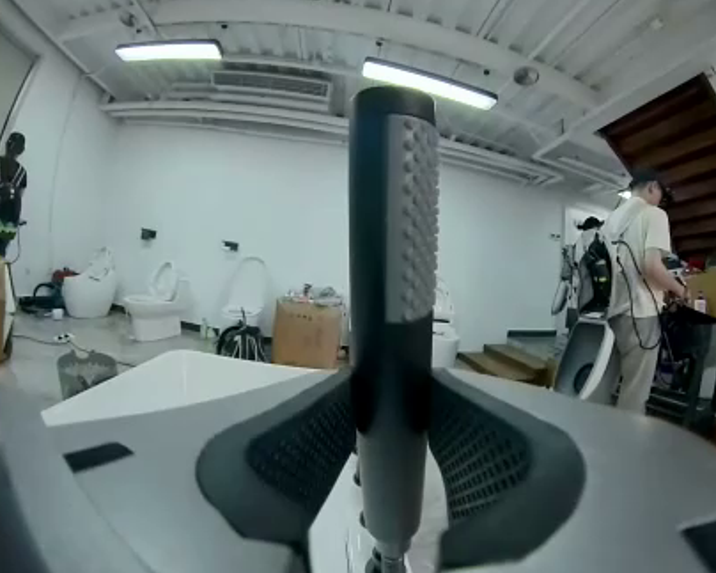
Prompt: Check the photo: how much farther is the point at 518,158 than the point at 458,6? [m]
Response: about 2.20 m

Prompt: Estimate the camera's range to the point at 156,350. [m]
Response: about 2.87 m

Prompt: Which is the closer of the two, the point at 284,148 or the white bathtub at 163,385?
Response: the white bathtub at 163,385

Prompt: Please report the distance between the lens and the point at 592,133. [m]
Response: about 2.39 m

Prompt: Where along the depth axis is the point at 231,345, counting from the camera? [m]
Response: about 2.68 m

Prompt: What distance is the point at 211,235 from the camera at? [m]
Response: about 3.79 m

